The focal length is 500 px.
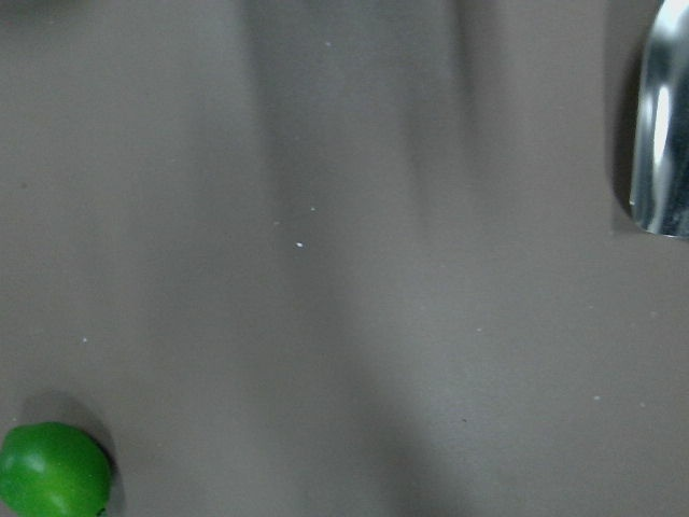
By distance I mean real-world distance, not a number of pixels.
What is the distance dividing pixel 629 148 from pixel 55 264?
13.93 inches

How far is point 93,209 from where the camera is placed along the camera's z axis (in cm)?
31.0

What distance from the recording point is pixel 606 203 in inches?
11.30

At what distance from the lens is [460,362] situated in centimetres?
30.4

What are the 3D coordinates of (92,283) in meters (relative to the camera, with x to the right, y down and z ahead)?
(-0.161, 0.017, 0.316)

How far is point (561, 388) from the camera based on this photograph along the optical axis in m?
0.301

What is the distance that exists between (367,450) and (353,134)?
0.643ft

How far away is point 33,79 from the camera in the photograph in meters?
0.304

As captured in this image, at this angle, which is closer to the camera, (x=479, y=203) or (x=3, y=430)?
(x=479, y=203)

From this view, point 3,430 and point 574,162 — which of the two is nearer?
point 574,162

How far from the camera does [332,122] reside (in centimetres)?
29.4

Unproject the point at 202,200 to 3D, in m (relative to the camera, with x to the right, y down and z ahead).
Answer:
(-0.087, -0.034, 0.305)

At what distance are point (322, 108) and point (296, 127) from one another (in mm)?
19

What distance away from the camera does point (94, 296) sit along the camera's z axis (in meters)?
0.317

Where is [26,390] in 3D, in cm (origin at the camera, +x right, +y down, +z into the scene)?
(-21.1, 8.8, 32.7)

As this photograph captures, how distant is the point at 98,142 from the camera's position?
0.305m

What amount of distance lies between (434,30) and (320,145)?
92 millimetres

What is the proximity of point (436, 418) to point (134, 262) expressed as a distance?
212 millimetres

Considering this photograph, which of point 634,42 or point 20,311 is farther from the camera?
point 20,311

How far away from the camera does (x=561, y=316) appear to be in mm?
296

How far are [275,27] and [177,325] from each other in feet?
0.625
